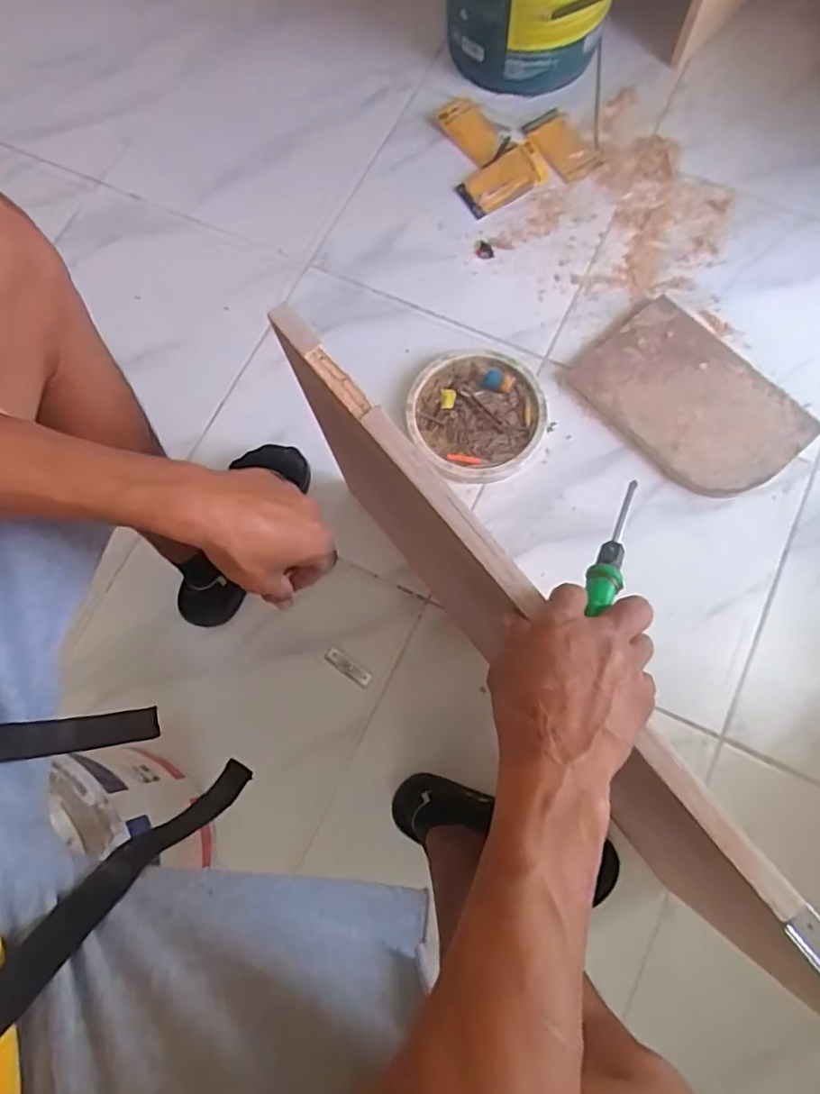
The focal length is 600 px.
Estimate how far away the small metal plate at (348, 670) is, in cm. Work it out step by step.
Edges: (327, 651), (369, 684)
True span: about 6.9 cm
Span in the image = sqrt((369 - 327)^2 + (684 - 651)^2) = 53 px
Depth = focal length * true span / span in the image = 600 * 6.9 / 53 = 78.1 cm
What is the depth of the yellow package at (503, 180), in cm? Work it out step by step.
Edges: (466, 205), (540, 156)
True span: about 13.7 cm
Span in the image = sqrt((540 - 466)^2 + (205 - 156)^2) = 89 px
Depth = focal length * true span / span in the image = 600 * 13.7 / 89 = 92.4 cm
